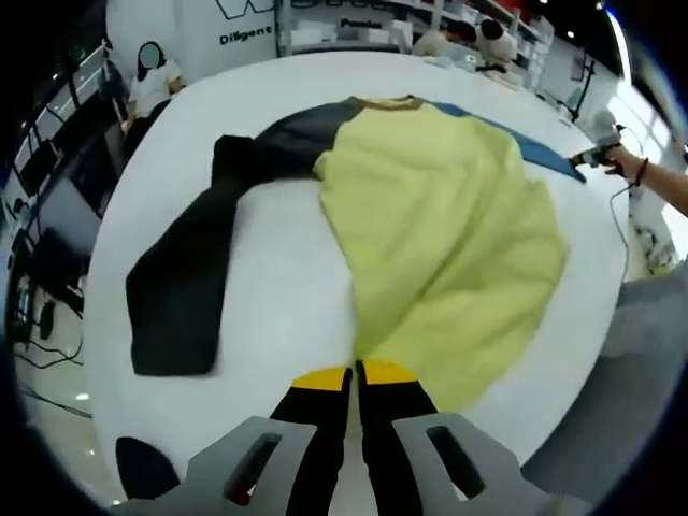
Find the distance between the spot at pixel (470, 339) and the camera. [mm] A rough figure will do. Somewhere near 127 mm.
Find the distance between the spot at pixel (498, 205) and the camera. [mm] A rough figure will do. Somewhere near 187 mm.
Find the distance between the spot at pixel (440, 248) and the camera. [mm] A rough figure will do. Somewhere near 155 mm.
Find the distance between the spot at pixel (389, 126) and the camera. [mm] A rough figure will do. Somewhere near 259 mm.
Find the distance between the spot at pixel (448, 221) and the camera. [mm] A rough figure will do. Somewhere near 171 mm.
